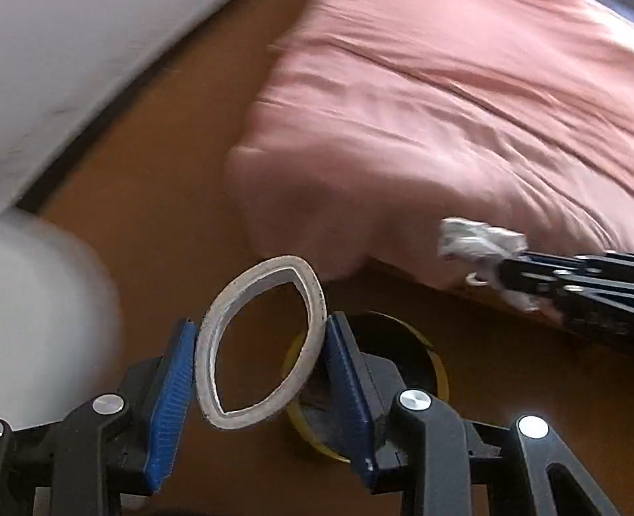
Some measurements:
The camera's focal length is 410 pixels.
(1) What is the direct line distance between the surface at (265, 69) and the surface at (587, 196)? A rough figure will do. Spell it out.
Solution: one hundred nineteen centimetres
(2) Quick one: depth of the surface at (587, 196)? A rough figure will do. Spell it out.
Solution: sixty-nine centimetres
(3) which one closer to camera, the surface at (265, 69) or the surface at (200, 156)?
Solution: the surface at (200, 156)
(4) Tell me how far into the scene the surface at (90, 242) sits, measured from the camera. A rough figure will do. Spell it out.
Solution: eighty-six centimetres
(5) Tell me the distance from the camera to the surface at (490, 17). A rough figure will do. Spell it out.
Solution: one hundred twenty-one centimetres
